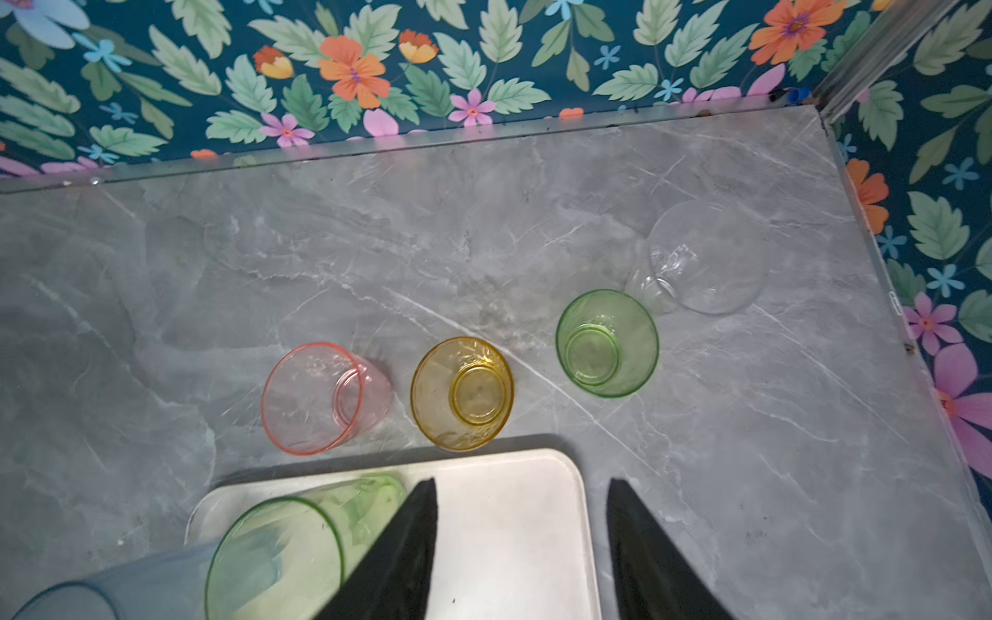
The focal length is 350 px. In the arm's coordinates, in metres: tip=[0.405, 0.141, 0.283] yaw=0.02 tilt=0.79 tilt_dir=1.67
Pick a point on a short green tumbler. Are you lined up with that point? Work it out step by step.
Short green tumbler: pixel (607, 334)
Going straight down, the gripper lands at: (537, 442)
Gap right in the image: about 0.078 m
Gap up in the image: about 0.100 m
Image right, in the arm's axes = (cos(yaw), sin(yaw)) = (cos(0.02), sin(0.02)) = (1.000, 0.020)
Image up, in the arm's axes = (-sin(yaw), cos(yaw)) = (-0.020, 1.000)
Move = gap right * image right + gap up * image up = 0.078 * (1.000, 0.020) + 0.100 * (-0.020, 1.000) = (0.076, 0.102) m
New position = tip + move = (0.405, 0.141) + (0.076, 0.102) = (0.481, 0.243) m
Length of the move = sqrt(0.076^2 + 0.102^2) = 0.127 m
Lined up (within 0.02 m)? 0.127 >= 0.02, so no
